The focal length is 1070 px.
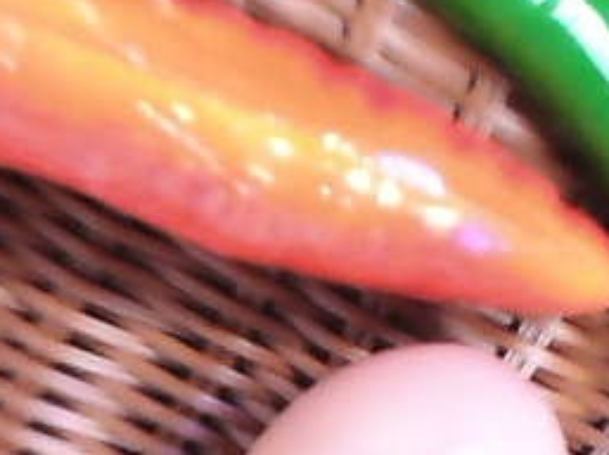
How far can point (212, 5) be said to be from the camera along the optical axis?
148 mm

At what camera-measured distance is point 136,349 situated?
173 millimetres

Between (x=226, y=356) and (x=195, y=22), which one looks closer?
(x=195, y=22)

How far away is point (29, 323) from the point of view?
0.568ft

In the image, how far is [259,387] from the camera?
174mm

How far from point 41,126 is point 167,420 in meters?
0.058

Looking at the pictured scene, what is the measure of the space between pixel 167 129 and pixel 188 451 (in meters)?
0.062

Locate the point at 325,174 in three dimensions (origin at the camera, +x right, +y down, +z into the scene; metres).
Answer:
(0.003, -0.007, 0.143)

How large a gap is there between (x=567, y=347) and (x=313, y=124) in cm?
6.2

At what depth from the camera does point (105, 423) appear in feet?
0.572

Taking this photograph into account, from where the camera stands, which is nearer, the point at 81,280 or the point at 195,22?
the point at 195,22

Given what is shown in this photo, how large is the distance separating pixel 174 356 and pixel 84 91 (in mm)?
53

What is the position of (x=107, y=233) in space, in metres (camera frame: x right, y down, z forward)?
(-0.031, 0.001, 0.171)

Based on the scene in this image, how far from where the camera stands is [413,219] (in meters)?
0.146

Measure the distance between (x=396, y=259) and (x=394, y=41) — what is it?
0.034 metres

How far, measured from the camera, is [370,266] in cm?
14.9

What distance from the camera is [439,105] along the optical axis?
159 millimetres

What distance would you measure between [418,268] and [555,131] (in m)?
0.031

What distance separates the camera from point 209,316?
174 millimetres

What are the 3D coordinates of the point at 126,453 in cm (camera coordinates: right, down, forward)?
(-3.0, 3.8, 17.7)
